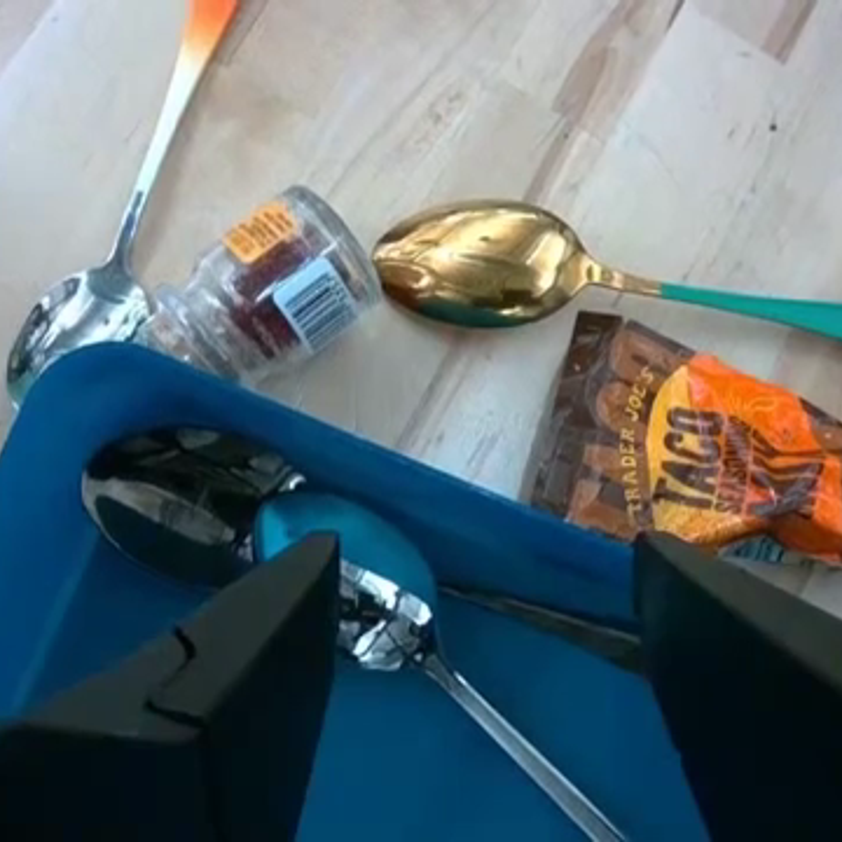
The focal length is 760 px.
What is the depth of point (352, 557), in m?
0.20
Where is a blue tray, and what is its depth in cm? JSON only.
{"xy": [47, 606], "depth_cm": 20.8}
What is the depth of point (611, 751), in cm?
23.8
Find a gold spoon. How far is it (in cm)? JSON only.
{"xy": [482, 260], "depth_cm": 23.3}
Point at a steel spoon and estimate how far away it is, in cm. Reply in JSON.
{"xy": [94, 312], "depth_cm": 20.8}
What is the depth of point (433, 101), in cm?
25.1
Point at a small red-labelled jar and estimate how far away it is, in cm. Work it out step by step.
Location: (281, 288)
Endpoints: (214, 246), (307, 357)
Size in pixels = sqrt((307 - 214)^2 + (357 - 246)^2) = 145 px
Actual size ≈ 3.8 cm
Distance = focal length * actual size / size in pixels = 760 * 3.8 / 145 = 19.9 cm
